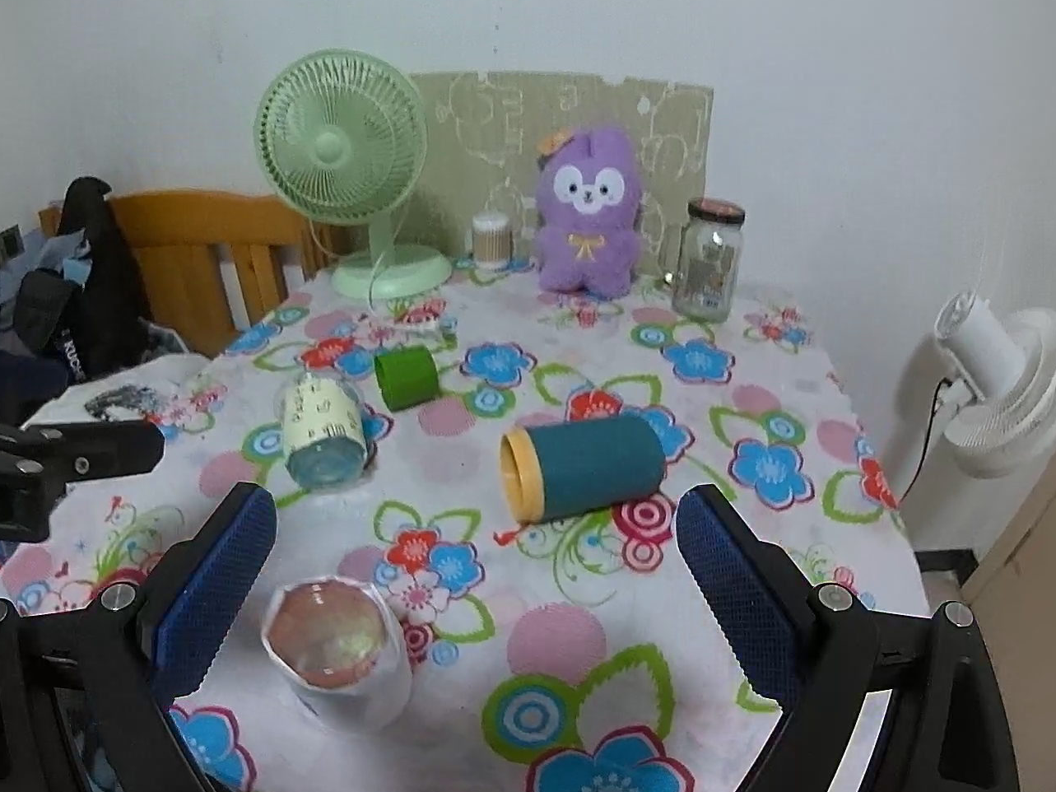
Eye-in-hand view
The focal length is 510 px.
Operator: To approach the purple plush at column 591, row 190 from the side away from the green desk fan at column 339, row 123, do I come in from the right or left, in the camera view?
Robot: right
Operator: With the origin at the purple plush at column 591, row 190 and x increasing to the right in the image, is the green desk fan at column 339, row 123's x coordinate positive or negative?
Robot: negative
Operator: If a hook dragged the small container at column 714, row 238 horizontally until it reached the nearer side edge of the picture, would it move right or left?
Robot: right
